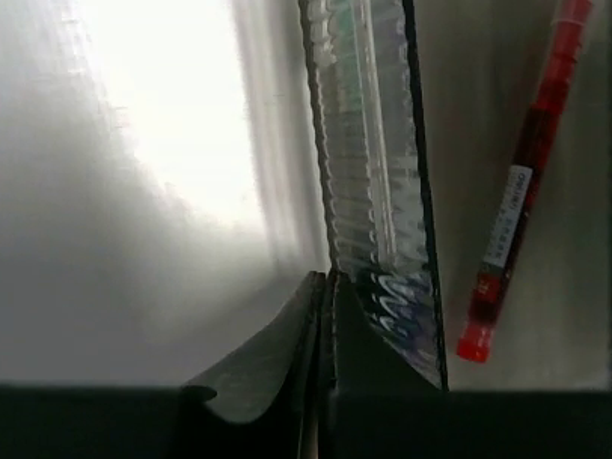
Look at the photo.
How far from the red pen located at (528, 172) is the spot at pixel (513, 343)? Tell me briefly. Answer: Around 2.3 inches, point to point.
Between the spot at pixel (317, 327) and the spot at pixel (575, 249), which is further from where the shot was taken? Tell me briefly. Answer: It's the spot at pixel (575, 249).
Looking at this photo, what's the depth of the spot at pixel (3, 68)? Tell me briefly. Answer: Somewhere near 5.2 inches.
